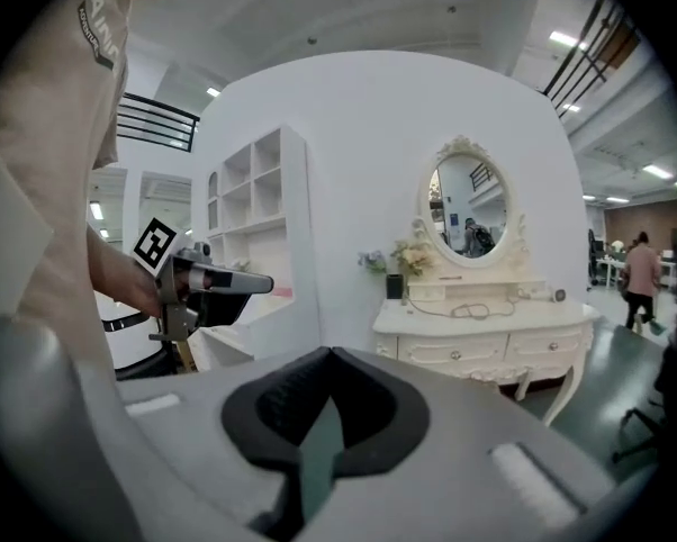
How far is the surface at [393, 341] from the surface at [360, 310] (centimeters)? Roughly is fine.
57 cm

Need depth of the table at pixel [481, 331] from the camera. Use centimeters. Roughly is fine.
49 cm

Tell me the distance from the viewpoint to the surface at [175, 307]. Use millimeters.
154 mm

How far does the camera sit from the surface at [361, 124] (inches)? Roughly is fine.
38 in

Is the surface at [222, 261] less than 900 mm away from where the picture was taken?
no

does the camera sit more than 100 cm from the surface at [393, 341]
no

